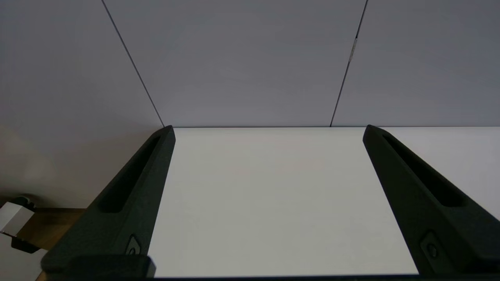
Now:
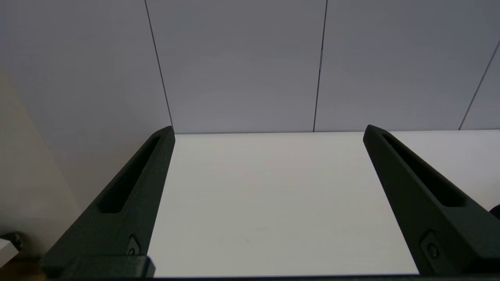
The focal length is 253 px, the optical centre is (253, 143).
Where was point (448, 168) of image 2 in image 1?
[486, 194]
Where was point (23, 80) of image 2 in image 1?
out of view
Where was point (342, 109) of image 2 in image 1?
[370, 106]
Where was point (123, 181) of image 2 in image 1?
on the gripper
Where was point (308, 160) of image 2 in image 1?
[322, 177]
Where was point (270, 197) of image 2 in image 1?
[278, 237]
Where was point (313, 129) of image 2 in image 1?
[330, 124]
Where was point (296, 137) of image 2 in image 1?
[309, 135]
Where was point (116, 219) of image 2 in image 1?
on the gripper
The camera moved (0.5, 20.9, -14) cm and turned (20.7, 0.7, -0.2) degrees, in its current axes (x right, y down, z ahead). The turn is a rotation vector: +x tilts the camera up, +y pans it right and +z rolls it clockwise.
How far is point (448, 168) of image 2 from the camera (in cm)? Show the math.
In image 1: (486, 194)
Lens distortion: small
With the camera's turn undone = (486, 194) rotated by (-20.7, -0.7, 0.2) degrees = (516, 301)
Disparity in y = 301 − 168 = 133 px
Pixels from centre = 301 − 143 = 158 px
Depth = (focal length × move down − pixels from centre × move ahead) ÷ disparity = (253 × 20.9 − 158 × (-14)) ÷ 133 = (5287.7 − (-2212)) ÷ 133 = 7499.7 ÷ 133 = 56.4 cm
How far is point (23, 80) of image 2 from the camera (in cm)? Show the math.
In image 1: out of view, so can't triangulate
Depth by eye ≈ 66.3 cm
